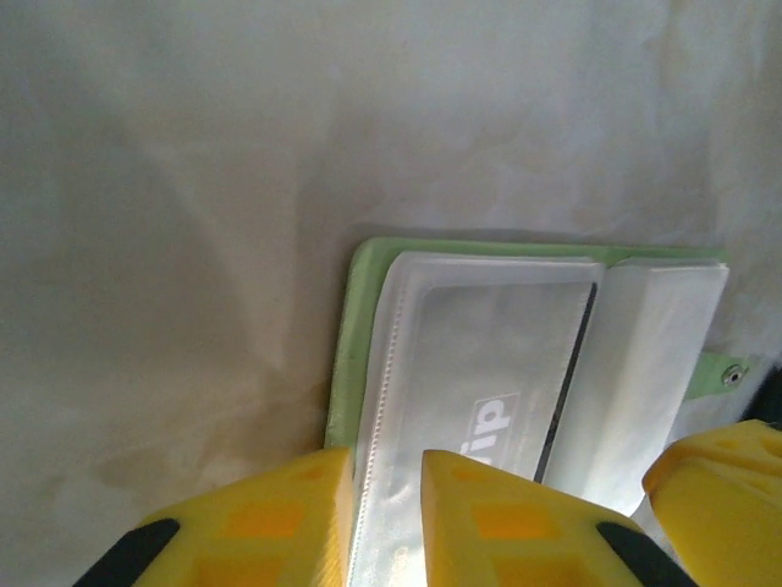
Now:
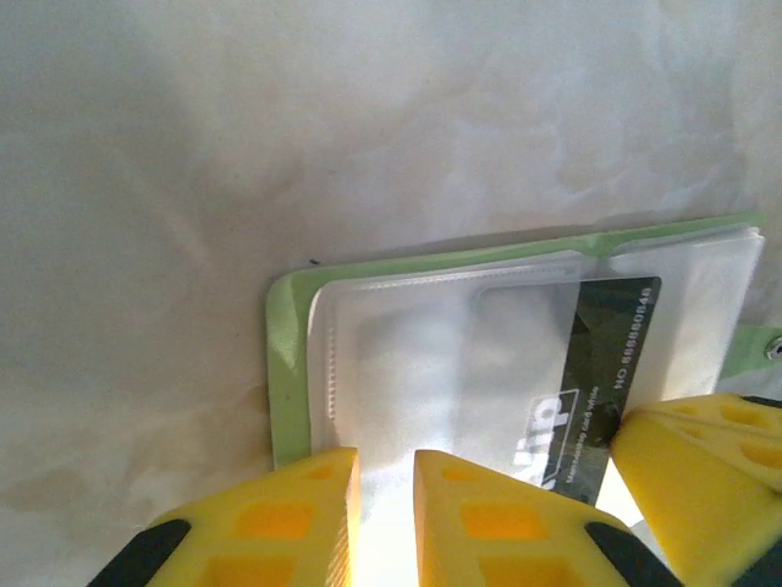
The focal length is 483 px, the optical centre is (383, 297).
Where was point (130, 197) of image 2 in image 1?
[246, 208]
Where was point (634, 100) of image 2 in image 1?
[634, 158]
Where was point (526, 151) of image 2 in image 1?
[550, 193]
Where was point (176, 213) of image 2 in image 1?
[279, 224]
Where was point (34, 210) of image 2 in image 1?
[172, 213]
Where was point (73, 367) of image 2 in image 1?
[176, 354]
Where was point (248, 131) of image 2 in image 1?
[344, 160]
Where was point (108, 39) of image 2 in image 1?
[252, 77]
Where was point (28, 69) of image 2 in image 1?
[190, 96]
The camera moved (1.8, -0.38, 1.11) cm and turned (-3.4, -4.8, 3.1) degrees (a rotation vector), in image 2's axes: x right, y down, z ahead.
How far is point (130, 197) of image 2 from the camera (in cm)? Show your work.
Match in image 1: (246, 208)
Lens distortion: small
Corrected for the turn = (246, 208) rotated by (3.4, 4.8, -3.1) degrees = (282, 187)
Shift in x = 282 − 130 = 152 px
Pixels from centre = 282 − 383 = -101 px
Depth = (focal length × move right − pixels from centre × move ahead) ÷ shift = (483 × 1.8 − (-101) × 1.11) ÷ 152 = (869.4 − (-112.11)) ÷ 152 = 981.51 ÷ 152 = 6.5 cm
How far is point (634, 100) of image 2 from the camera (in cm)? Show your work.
Match in image 1: (634, 158)
Lens distortion: small
Corrected for the turn = (634, 158) rotated by (3.4, 4.8, -3.1) degrees = (684, 103)
Shift in x = 684 − 634 = 50 px
Pixels from centre = 684 − 383 = 301 px
Depth = (focal length × move right − pixels from centre × move ahead) ÷ shift = (483 × 1.8 − 301 × 1.11) ÷ 50 = (869.4 − 334.11) ÷ 50 = 535.29 ÷ 50 = 10.7 cm
